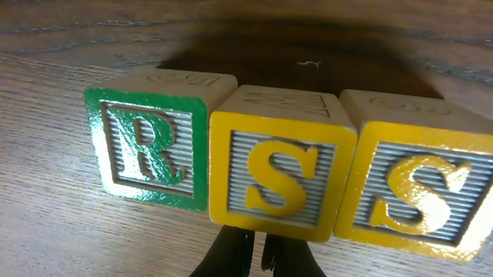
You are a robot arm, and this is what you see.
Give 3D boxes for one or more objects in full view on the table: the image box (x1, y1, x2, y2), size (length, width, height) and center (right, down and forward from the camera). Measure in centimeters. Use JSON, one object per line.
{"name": "green wooden letter block", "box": [85, 69, 237, 211], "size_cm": [3.1, 3.1, 3.1], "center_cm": [-2.0, -0.3, 7.3]}

